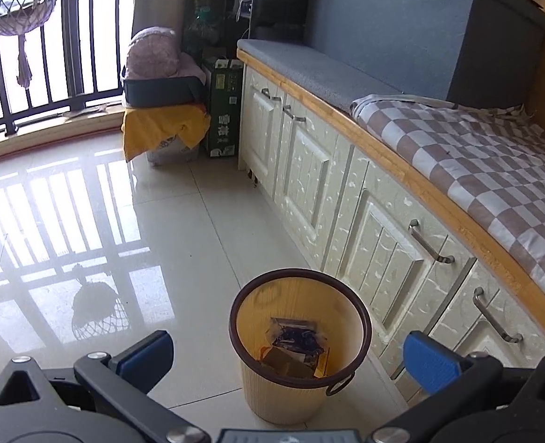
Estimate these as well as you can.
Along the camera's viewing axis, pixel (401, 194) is 58 cm out.
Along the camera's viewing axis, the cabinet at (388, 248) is 65 cm out.
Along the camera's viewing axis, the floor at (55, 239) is 106 cm out.
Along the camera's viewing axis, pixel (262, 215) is 123 cm out.
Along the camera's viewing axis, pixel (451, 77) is 64 cm out.
